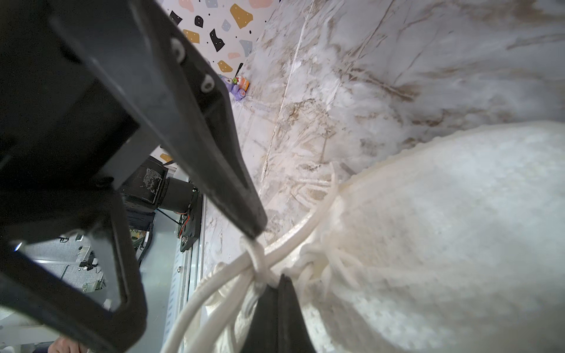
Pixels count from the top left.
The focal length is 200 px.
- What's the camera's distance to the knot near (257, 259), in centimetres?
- 8.1 cm.
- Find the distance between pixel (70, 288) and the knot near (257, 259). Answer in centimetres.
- 6.4 cm.
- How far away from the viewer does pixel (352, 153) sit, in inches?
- 6.5 in.
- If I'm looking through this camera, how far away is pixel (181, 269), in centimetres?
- 36.7 cm.
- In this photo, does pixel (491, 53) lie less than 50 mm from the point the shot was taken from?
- No.
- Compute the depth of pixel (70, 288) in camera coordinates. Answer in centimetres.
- 6.7 cm.
